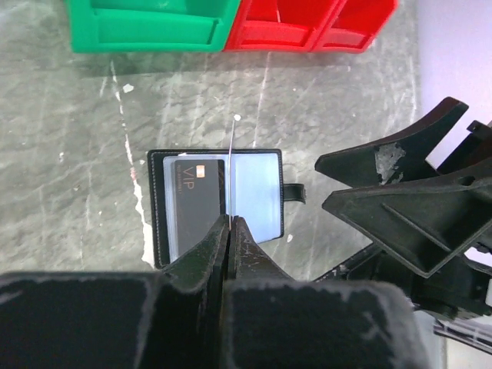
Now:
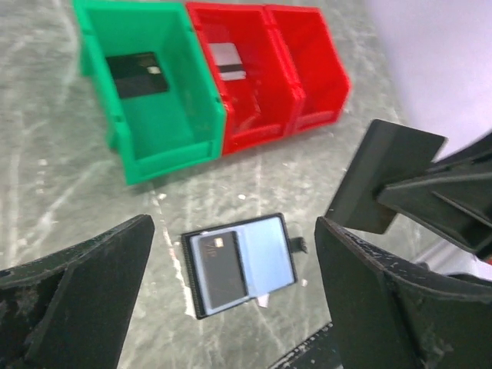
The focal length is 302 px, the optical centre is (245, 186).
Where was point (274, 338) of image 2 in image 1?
hidden
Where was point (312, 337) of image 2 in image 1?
hidden
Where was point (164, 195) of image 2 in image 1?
[131, 88]
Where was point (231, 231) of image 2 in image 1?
[217, 160]
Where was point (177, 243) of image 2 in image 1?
[142, 161]
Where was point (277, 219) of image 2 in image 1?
[276, 156]
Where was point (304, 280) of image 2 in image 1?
[289, 236]
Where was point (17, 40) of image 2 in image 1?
out of view
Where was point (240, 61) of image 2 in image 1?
out of view
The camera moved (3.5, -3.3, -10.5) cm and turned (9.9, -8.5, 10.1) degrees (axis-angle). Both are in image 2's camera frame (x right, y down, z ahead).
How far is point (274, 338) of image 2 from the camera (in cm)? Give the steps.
Same point in image 1: hidden, so can't triangulate
Depth: about 40.4 cm
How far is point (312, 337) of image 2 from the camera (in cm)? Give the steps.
Same point in image 1: hidden, so can't triangulate
Depth: about 43.4 cm
